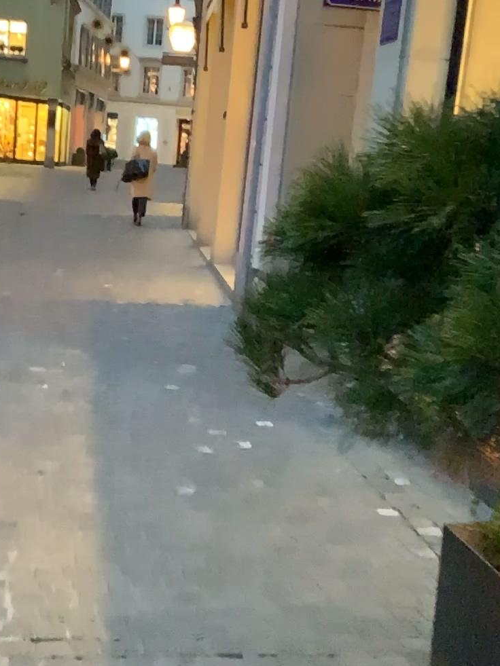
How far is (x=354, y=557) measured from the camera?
11.6 feet

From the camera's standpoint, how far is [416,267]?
1.69 meters

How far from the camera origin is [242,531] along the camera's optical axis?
12.2 ft

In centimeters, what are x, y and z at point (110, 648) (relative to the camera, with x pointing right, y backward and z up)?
(-36, -276, -82)

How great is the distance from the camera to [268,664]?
2751mm

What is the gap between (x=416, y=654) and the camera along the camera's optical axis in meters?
2.85

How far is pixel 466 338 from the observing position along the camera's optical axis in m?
1.44

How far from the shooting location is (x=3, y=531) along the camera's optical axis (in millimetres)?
3526

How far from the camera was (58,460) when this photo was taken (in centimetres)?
436

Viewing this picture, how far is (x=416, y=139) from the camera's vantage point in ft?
5.75
